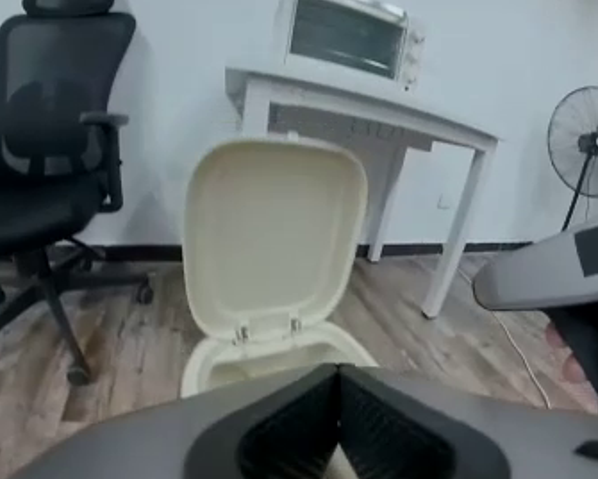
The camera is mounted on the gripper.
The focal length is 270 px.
**So how far away from us is the lid seen at (275, 229) in this picture, in cm? Round it. Number only.**
27

**how far away is the surface at (397, 172) from the camera in this shot
Use cm. Round it. Number only.**
119

**Estimate depth: the surface at (306, 118). Use cm. Round it. Number only.**
73

**Could you work out the distance between the surface at (397, 172) and the surface at (306, 118), in cm? Round it. Number only.**
65

**By what amount is the surface at (282, 25) deeper than the surface at (263, 268), in cm? Round it. Number only.**
27

**The surface at (466, 84) is how far from the lid seen at (275, 229), in cm? Round it. Number only.**
152

**Say which is more distant from the camera: the surface at (149, 156) or the surface at (466, 84).**
surface at (466, 84)

